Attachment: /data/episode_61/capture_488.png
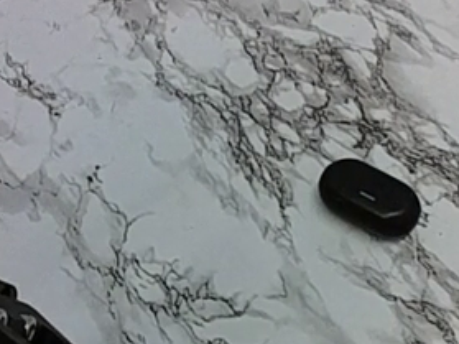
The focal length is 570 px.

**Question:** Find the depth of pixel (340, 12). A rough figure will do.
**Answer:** 471 millimetres

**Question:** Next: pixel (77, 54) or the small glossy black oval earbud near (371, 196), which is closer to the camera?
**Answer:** The small glossy black oval earbud near (371, 196)

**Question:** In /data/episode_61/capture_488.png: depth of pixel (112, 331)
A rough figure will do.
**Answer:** 320 millimetres

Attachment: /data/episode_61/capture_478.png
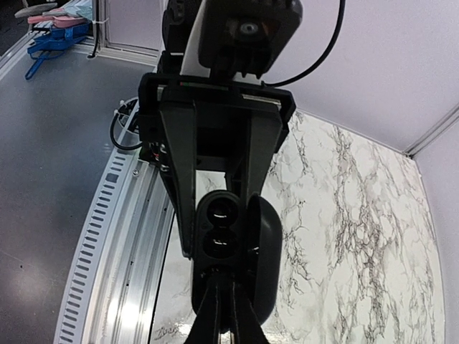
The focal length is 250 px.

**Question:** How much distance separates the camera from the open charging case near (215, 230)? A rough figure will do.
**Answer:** 112 millimetres

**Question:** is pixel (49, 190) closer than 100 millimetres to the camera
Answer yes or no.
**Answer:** No

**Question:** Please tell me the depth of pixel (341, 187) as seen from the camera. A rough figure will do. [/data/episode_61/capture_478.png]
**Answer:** 489 millimetres

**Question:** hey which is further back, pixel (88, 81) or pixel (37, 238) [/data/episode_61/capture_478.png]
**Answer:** Pixel (88, 81)

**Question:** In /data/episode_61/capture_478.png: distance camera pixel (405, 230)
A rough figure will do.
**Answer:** 483 millimetres

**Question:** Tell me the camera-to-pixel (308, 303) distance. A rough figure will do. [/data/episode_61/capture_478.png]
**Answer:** 343 millimetres

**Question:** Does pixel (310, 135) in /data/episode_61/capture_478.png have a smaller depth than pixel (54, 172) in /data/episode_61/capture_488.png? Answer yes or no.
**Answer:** No

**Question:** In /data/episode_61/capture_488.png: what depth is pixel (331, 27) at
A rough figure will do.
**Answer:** 460 millimetres

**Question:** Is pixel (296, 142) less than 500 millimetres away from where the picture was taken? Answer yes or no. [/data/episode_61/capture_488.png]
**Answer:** Yes

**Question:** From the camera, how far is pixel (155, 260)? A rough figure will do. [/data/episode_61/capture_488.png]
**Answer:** 345 millimetres

